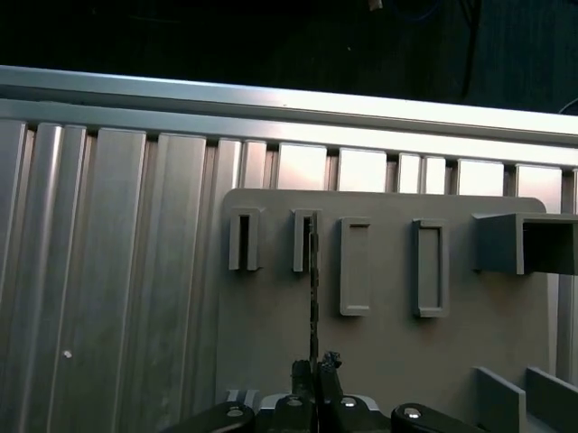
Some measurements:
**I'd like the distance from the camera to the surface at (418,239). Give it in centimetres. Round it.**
22 cm

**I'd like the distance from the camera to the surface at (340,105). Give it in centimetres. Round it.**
23 cm

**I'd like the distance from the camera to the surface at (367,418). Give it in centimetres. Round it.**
10 cm

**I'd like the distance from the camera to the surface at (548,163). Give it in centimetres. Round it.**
24 cm

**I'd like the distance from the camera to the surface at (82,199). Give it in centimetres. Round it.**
23 cm

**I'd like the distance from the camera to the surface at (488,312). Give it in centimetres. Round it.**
22 cm

